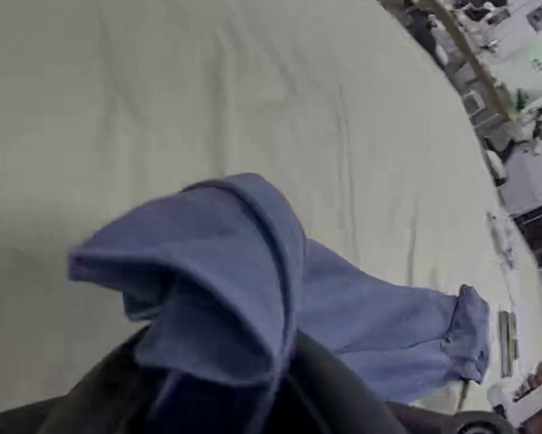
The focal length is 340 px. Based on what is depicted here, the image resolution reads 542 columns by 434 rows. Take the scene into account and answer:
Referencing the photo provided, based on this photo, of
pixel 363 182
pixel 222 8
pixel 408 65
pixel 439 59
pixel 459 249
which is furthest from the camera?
pixel 439 59

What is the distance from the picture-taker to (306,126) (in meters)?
0.34

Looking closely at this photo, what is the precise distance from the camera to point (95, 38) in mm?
185

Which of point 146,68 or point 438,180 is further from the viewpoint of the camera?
point 438,180

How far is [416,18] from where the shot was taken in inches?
155.54

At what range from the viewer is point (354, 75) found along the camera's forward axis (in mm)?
484

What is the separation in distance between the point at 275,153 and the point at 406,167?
297 millimetres

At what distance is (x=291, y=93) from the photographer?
339 mm

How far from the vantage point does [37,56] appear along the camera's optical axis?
153 millimetres

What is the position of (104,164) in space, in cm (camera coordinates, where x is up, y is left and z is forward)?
(2.8, 9.5, 17.6)

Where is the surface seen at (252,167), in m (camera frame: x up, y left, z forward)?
(0.038, 0.014, 0.262)

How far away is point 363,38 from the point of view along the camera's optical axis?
603 mm

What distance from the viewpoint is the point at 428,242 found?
1.566ft

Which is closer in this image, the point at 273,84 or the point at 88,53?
the point at 88,53

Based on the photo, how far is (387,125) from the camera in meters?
0.51

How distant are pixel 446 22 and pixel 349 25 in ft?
4.33

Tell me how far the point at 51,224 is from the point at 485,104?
16.352ft

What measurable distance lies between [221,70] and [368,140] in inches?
9.43

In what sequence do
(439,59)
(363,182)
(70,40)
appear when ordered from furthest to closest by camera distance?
(439,59), (363,182), (70,40)

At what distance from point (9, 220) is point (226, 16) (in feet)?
0.93

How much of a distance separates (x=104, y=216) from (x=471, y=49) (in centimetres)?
210.0

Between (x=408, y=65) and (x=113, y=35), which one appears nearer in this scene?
(x=113, y=35)

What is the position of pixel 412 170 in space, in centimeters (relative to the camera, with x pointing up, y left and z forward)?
(6.7, -22.8, 51.5)
